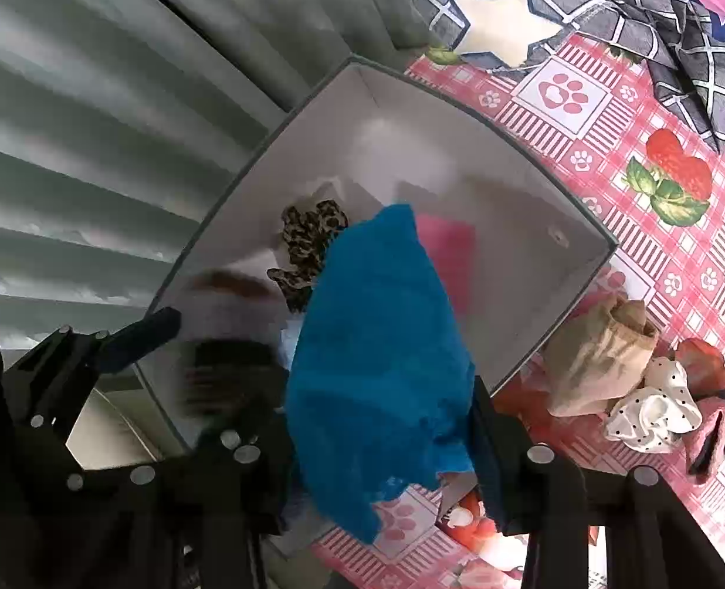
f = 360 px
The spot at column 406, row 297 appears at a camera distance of 9.0 centimeters.
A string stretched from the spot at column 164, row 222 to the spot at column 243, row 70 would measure 31.4 centimeters.
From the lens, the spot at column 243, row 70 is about 51.6 centimeters away.
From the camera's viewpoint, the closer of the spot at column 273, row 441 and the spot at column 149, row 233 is the spot at column 273, row 441.
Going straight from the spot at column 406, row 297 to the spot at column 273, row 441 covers 4.9 centimeters.
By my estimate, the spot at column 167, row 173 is 54.1 centimeters from the camera.
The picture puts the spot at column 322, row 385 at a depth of 8.3 centimeters.
